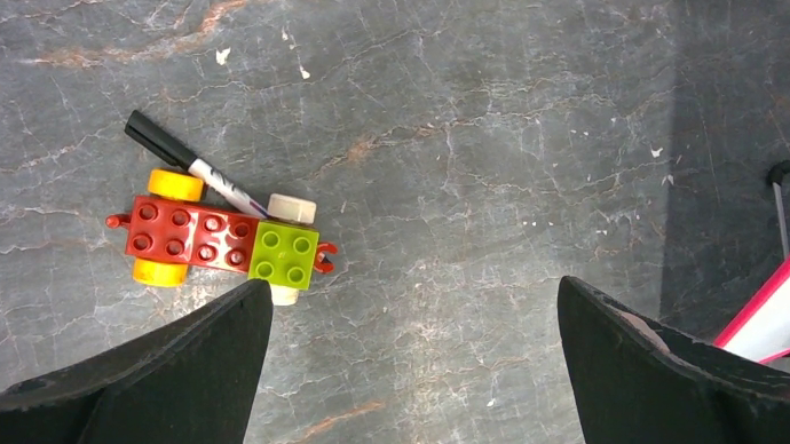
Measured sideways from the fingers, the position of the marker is 14.5 centimetres to the left.
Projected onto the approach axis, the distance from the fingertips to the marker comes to 13.3 centimetres.
